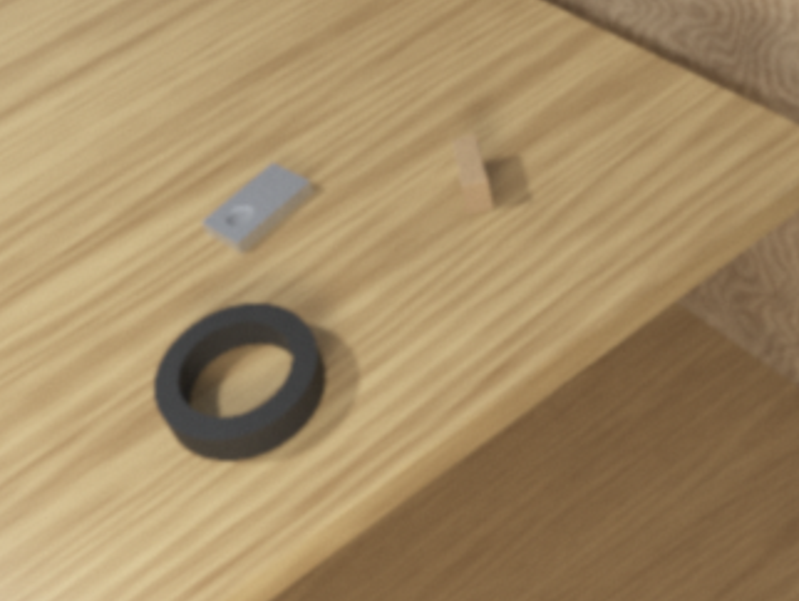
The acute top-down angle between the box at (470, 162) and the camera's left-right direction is 85 degrees.
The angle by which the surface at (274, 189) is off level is 1 degree.
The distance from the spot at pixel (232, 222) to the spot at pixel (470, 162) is 18.5 centimeters.
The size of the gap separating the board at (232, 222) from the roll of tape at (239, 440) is 7.4 centimeters.
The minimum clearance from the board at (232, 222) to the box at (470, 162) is 11.1 centimeters.
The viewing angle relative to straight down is 43 degrees.
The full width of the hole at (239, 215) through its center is 2.2 centimeters.
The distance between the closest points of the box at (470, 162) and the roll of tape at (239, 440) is 14.7 centimeters.
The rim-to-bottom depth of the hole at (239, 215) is 0.5 centimeters.
